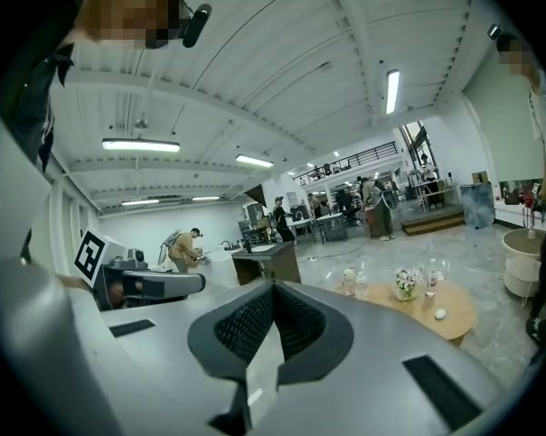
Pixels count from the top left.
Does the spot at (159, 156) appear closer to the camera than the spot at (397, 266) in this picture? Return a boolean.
False
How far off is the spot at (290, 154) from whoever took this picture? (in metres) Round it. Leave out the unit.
3.9
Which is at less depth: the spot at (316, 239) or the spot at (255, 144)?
spot at (255, 144)
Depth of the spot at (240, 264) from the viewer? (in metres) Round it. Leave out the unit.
2.0
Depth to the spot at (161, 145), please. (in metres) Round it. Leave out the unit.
1.6
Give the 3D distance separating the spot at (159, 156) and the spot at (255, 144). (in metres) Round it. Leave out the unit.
2.1
